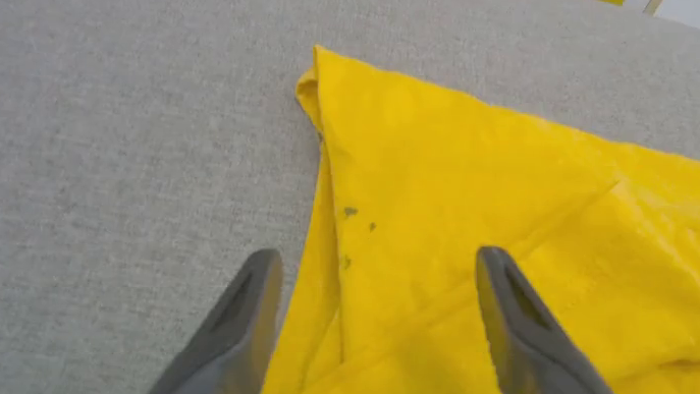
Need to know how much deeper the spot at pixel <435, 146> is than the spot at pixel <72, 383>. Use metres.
0.053 metres
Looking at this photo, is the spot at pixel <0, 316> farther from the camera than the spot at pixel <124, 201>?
no
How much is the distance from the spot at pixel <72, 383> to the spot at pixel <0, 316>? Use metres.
0.030 metres
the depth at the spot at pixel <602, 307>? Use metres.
0.141 metres
